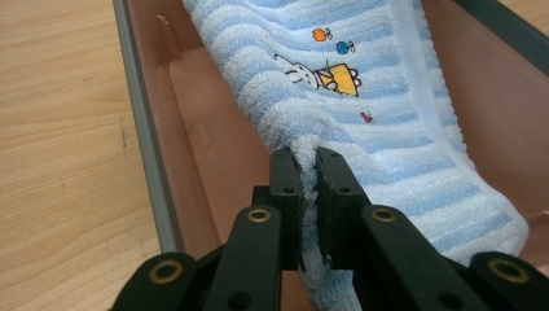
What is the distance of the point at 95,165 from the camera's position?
20.1 cm

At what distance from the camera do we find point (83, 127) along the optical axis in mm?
217

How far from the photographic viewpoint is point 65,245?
0.565ft

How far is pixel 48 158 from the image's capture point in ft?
0.664

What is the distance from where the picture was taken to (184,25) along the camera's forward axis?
23.5 centimetres

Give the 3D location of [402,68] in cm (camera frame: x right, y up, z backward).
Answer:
(8.0, 5.5, -17.6)

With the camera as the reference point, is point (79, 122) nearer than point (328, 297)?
No

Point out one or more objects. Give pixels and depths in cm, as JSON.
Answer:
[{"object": "towel", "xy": [361, 97], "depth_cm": 17.0}, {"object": "tray", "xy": [145, 149], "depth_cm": 10.7}]

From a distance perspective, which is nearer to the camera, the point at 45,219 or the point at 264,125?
the point at 264,125

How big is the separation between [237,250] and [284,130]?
62 mm

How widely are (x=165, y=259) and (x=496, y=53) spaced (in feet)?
0.635

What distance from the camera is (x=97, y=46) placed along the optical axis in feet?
0.864

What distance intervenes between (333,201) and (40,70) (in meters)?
0.292

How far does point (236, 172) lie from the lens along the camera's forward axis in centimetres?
19.7

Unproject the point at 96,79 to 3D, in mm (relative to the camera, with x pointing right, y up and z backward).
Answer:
(-155, 66, -242)

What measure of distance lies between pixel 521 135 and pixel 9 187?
1.060 feet

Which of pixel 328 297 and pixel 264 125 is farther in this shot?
pixel 264 125

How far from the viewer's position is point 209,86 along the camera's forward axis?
236 mm
